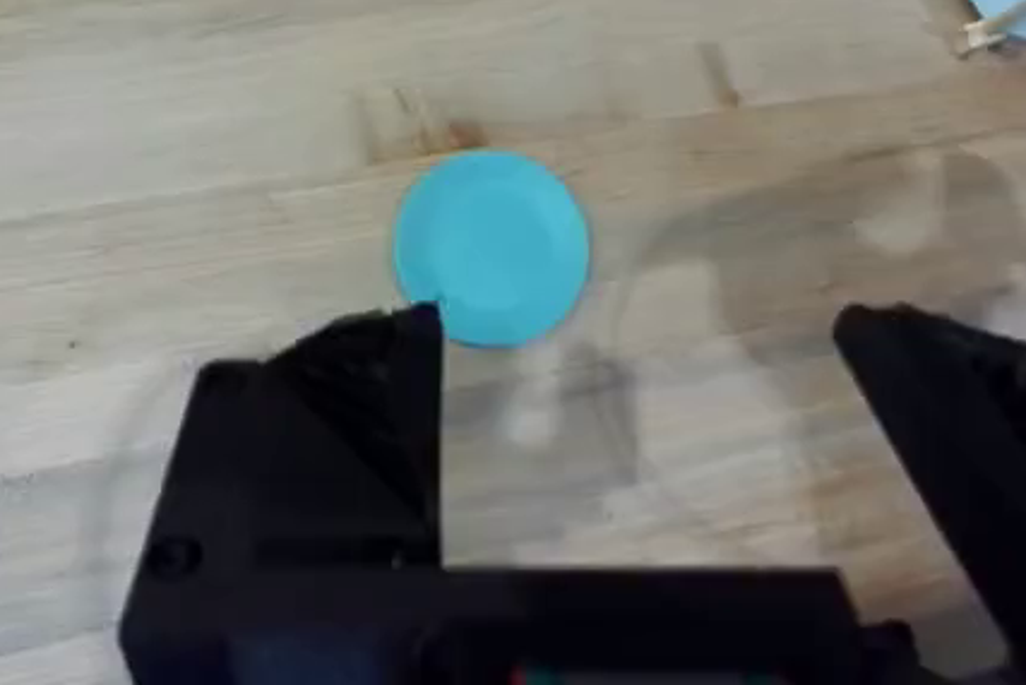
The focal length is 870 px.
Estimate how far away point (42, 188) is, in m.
0.492
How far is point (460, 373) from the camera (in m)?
0.505
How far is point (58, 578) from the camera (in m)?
0.465
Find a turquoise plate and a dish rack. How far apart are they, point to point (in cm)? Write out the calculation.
Turquoise plate: at (496, 248), depth ≈ 51.2 cm
Dish rack: at (986, 34), depth ≈ 55.6 cm
Difference across the image ≈ 34.2 cm
Depth difference = 55.6 - 51.2 = 4.4 cm
Straight-line distance = sqrt(difference across the image^2 + depth difference^2) = sqrt(34.2^2 + 4.4^2) = 34.5 cm
